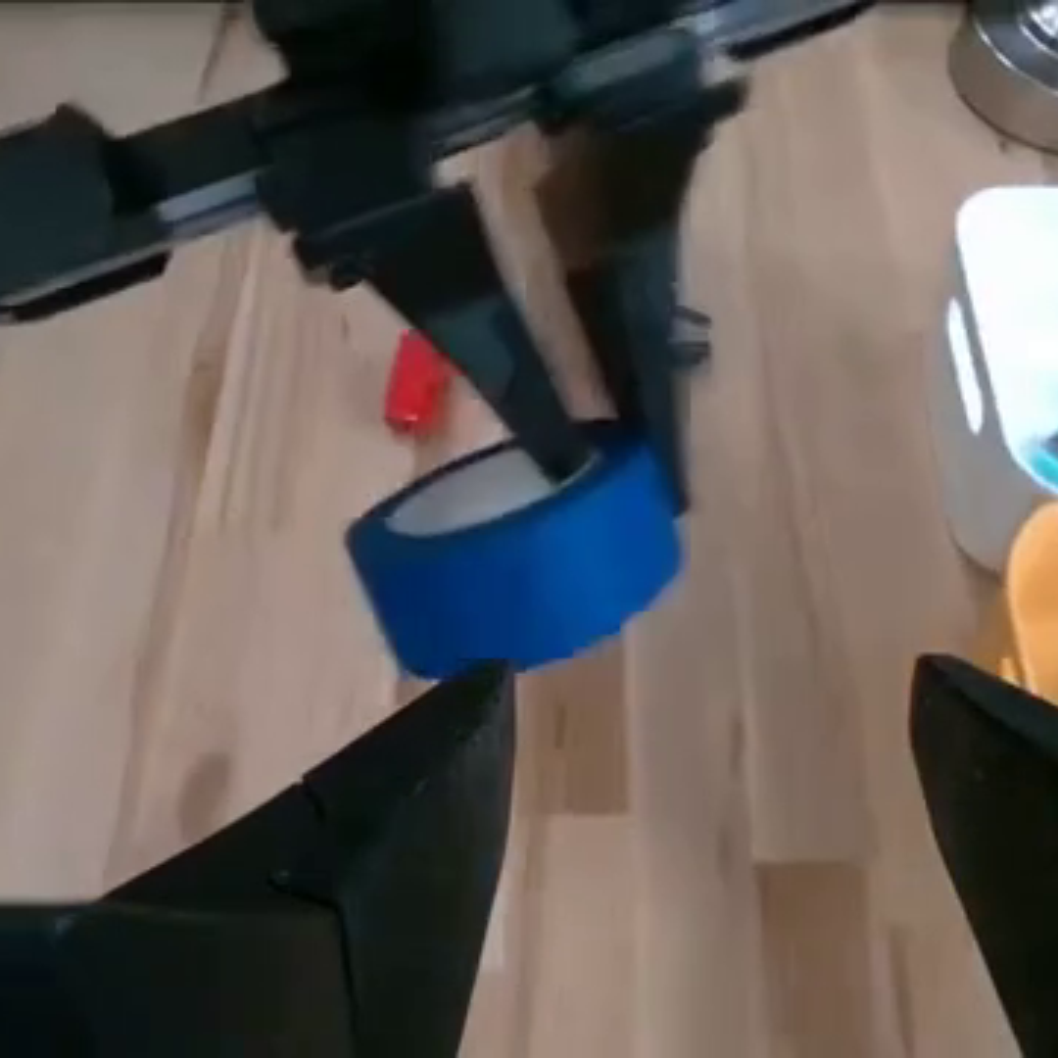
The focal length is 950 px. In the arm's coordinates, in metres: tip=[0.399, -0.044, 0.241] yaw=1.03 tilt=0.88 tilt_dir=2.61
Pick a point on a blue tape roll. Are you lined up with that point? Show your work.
Blue tape roll: at (512, 562)
Spot straight below the gripper: (670, 940)
Offset right in the image: about -0.031 m
Offset up in the image: about 0.035 m
Image right, in the arm's axes = (cos(yaw), sin(yaw)) = (cos(1.03), sin(1.03)) = (0.515, 0.857)
Image up, in the arm's axes = (-sin(yaw), cos(yaw)) = (-0.857, 0.515)
Move = offset right * image right + offset up * image up = -0.031 * (0.515, 0.857) + 0.035 * (-0.857, 0.515) = (-0.046, -0.009) m
Target = tip + move = (0.399, -0.044) + (-0.046, -0.009) = (0.353, -0.053) m
Length of the move = sqrt((-0.046)^2 + (-0.009)^2) = 0.047 m
Lined up (within 0.02 m)? 0.047 >= 0.02, so no
